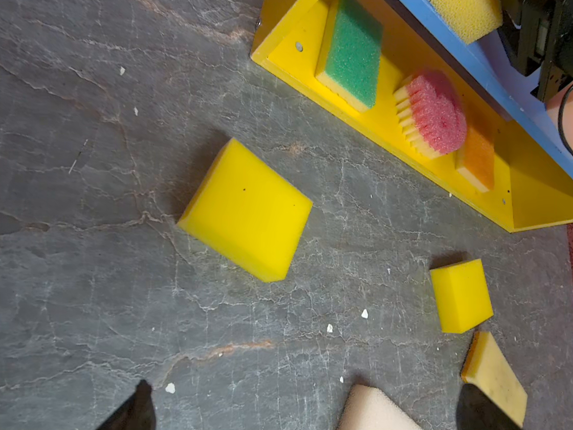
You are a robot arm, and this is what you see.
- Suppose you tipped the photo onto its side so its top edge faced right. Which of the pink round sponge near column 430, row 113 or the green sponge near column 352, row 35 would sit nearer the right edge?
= the green sponge
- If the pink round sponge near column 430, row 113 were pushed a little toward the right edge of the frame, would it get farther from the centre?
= yes
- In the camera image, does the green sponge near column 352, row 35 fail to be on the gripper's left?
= yes
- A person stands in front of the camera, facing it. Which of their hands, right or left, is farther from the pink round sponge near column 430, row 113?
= right
